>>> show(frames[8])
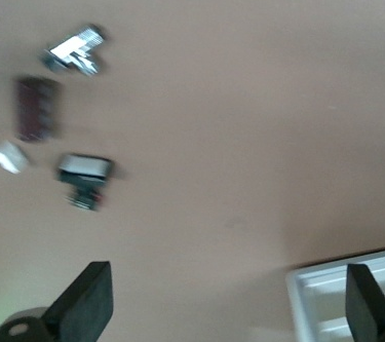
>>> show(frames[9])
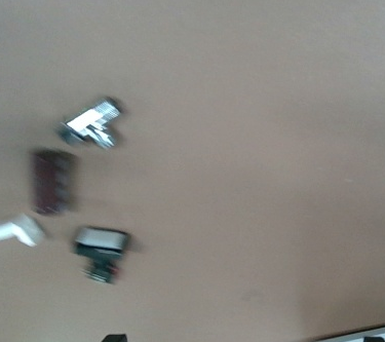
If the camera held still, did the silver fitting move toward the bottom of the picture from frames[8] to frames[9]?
yes
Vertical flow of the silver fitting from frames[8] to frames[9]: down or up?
down
